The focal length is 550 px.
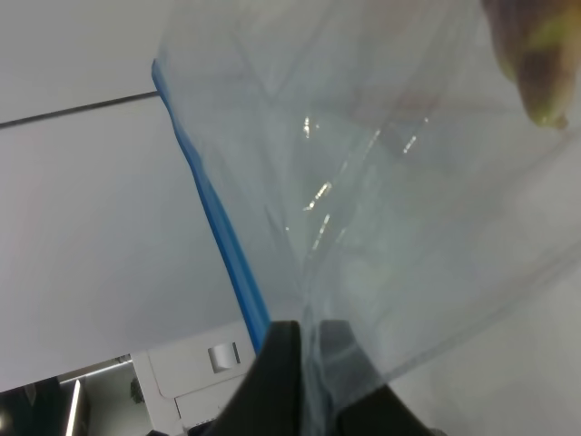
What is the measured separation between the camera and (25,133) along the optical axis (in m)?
0.762

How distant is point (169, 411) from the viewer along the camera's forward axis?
4.651 ft

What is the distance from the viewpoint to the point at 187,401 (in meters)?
1.419

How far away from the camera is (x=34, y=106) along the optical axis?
2.476 ft

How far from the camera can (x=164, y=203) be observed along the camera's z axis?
836mm

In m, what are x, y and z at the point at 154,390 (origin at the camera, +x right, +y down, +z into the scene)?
(-0.334, 0.420, 1.374)

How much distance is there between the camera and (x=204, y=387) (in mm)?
1409

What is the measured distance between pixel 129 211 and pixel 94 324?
0.694 ft

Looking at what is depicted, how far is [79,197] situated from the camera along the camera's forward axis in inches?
31.79

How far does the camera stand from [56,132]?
771mm

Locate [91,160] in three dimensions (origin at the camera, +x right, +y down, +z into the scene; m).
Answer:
(-0.284, -0.088, 0.793)

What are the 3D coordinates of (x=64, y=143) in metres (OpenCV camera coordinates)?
(-0.316, -0.109, 0.778)

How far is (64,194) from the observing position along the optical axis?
801mm
